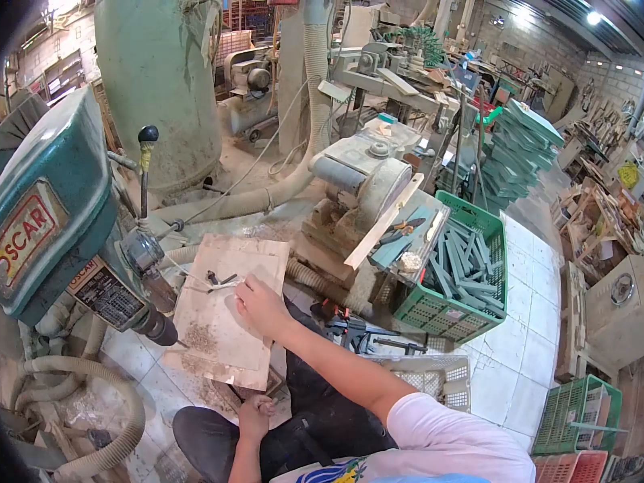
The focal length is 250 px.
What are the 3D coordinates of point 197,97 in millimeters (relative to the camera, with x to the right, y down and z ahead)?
(-596, -674, 914)

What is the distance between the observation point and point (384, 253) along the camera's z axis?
567mm

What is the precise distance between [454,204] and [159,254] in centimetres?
129.3

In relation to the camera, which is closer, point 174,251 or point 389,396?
point 389,396

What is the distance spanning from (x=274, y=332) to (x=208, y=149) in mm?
1093

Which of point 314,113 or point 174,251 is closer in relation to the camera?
point 174,251

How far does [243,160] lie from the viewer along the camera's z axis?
1702mm

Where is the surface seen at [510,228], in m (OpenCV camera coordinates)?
(1.354, -0.103, 1.417)

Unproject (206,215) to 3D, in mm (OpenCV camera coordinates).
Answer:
(-636, -145, 1259)

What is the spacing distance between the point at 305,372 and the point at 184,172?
3.680 feet

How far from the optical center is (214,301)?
0.522 meters

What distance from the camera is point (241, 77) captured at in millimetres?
1478

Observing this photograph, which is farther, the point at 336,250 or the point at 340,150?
the point at 336,250

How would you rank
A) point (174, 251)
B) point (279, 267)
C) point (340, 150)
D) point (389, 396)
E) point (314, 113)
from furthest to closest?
point (314, 113)
point (174, 251)
point (340, 150)
point (279, 267)
point (389, 396)

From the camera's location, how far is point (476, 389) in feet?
2.644

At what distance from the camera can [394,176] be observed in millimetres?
582

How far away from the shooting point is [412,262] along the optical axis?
0.552m

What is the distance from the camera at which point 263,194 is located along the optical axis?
1290 millimetres

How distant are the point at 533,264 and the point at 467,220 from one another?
29.31 inches

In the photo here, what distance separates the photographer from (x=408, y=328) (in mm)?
1012

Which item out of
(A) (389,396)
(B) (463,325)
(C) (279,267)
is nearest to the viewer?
(A) (389,396)

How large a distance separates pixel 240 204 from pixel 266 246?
2.416ft

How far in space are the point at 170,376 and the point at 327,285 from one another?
2.684 feet
